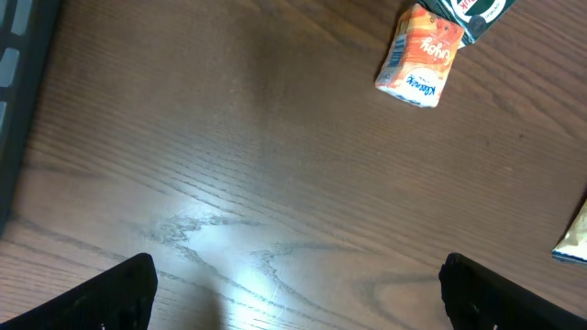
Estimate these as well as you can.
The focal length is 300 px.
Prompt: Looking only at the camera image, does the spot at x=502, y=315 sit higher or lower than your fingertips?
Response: The spot at x=502, y=315 is lower in the camera image.

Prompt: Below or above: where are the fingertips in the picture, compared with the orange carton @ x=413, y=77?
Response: The fingertips appear below the orange carton @ x=413, y=77 in the picture.

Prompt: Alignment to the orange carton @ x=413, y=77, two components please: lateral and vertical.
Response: The alignment correction needed for the orange carton @ x=413, y=77 in the gripper frame is 10.0 cm to the right and 2.9 cm up.

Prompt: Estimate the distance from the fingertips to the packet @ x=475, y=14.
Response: The packet @ x=475, y=14 sits 27.7 cm from the gripper's fingertips.

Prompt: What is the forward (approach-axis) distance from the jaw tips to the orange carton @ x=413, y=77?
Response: Along the gripper's pointing direction, the orange carton @ x=413, y=77 lies ahead of the fingertips by 18.8 cm.

